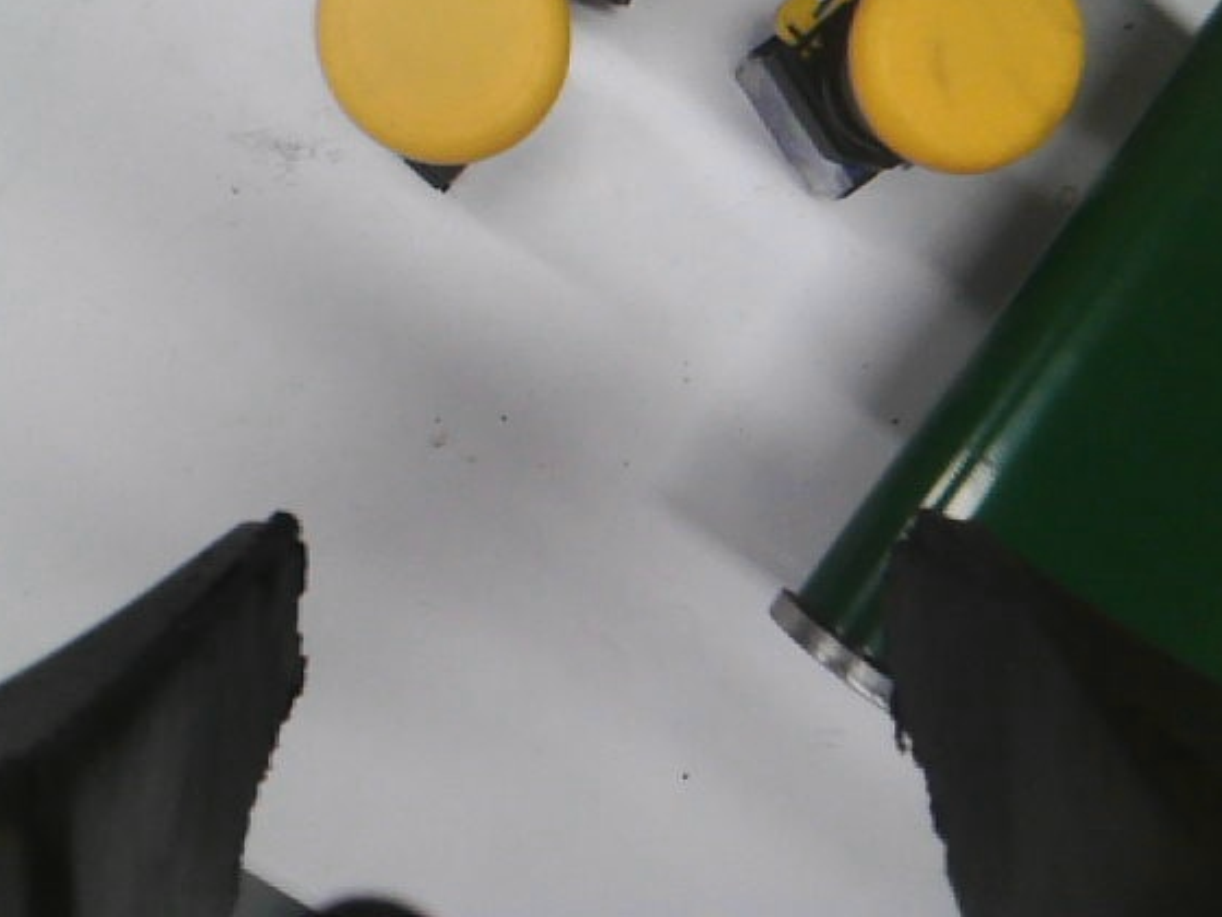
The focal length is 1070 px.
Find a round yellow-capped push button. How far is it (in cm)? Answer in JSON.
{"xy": [441, 9], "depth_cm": 15.9}
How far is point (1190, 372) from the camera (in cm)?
18.5
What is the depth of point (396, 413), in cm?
24.0
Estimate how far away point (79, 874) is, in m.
0.071
